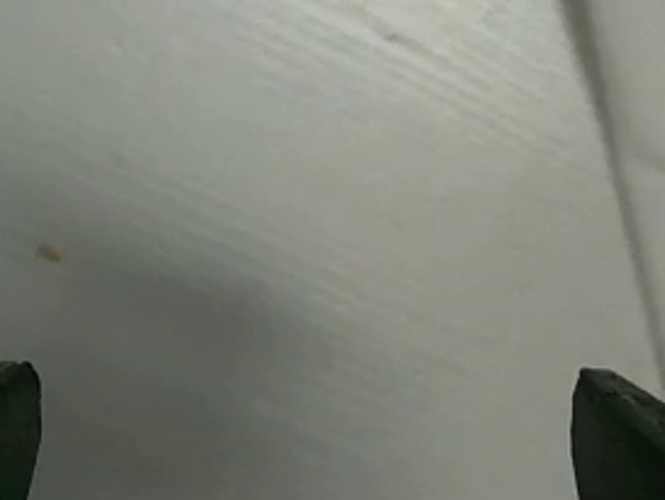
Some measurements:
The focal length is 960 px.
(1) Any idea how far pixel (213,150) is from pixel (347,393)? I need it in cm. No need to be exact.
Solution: My estimate is 7cm.
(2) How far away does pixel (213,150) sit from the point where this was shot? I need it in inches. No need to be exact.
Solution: That's 9in.
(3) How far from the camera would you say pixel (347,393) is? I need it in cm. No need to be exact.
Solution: 26cm or so.
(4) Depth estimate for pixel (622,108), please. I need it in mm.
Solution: Roughly 253mm from the viewpoint.
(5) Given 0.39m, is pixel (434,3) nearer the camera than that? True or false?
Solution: True
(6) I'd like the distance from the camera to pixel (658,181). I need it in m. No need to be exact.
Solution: The depth is 0.26m.
